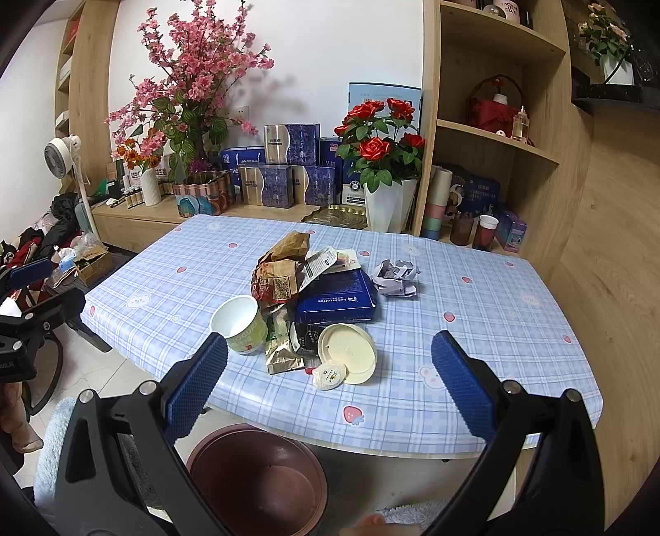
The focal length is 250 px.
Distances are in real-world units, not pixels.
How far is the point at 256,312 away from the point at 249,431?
0.26 metres

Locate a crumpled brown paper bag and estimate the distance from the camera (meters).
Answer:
(281,268), 0.411 meters

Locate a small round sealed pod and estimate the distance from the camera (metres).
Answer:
(329, 375), 0.328 metres

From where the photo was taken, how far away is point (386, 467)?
0.57m

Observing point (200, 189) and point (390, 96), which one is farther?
point (200, 189)

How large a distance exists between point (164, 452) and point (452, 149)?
106.4 cm

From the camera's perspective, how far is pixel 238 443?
403mm

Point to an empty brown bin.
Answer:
[256, 483]

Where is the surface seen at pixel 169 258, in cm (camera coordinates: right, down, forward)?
(-43.9, -1.5, 59.4)

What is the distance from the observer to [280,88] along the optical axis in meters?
0.91

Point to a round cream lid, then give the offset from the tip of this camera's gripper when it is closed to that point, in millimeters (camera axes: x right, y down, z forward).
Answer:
(351,357), offset (28, 95, 214)

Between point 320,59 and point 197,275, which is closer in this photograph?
point 197,275

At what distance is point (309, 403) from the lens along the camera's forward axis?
11.99 inches

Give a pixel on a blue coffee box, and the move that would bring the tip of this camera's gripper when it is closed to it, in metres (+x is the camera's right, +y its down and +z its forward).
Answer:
(336,297), offset (0.009, 0.020, 0.301)

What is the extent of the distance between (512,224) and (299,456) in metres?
0.90

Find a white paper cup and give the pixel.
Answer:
(241, 324)

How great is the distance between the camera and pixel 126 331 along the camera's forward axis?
14.48 inches

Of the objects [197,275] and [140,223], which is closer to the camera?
[197,275]

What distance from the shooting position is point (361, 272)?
0.50 m

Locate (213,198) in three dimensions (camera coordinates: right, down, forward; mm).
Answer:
(-446, -250, 877)

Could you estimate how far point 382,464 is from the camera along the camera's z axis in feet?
1.89

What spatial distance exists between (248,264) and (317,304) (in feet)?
0.82

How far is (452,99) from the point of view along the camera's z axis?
2.378ft
